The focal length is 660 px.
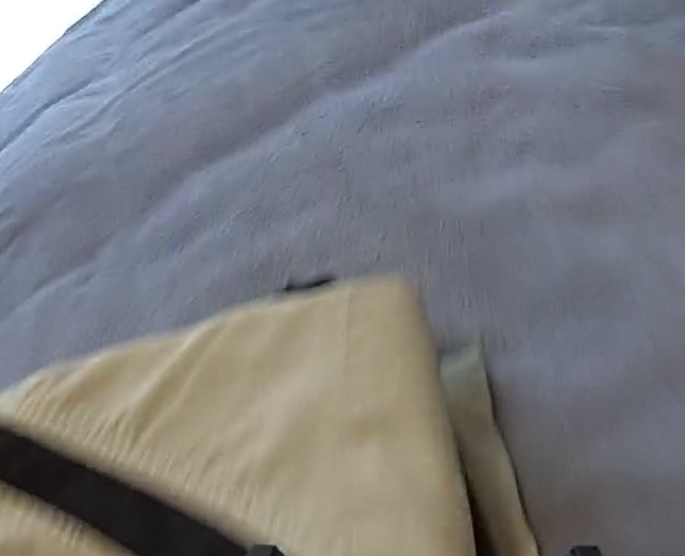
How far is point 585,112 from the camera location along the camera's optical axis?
27.0 cm

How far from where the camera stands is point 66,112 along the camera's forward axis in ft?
2.062

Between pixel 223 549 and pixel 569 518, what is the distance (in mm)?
99

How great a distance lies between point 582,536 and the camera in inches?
6.42

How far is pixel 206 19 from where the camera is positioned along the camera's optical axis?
57.5cm

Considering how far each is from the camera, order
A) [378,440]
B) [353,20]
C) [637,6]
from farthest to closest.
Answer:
[353,20], [637,6], [378,440]

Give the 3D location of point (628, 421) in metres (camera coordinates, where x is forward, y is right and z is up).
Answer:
(0.177, 0.084, -0.041)

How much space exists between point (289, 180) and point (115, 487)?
191 mm

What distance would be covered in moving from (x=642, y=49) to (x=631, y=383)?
182 millimetres

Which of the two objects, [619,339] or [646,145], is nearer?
[619,339]

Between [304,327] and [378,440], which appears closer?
[378,440]

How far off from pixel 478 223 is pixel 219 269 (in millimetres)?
133

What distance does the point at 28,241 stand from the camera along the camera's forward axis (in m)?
0.478

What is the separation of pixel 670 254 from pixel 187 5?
1.960ft

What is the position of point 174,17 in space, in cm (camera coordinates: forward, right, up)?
(64.1, -18.1, 28.0)

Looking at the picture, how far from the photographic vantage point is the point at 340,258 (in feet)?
0.931

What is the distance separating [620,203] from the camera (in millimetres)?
229

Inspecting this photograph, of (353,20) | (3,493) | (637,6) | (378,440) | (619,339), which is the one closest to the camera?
(378,440)

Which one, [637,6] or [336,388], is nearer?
[336,388]

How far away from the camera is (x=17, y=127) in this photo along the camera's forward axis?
72.5 centimetres

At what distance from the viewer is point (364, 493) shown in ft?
0.521

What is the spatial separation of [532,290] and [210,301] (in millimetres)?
157

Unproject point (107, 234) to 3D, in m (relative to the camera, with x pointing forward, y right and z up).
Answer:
(0.414, -0.155, 0.033)
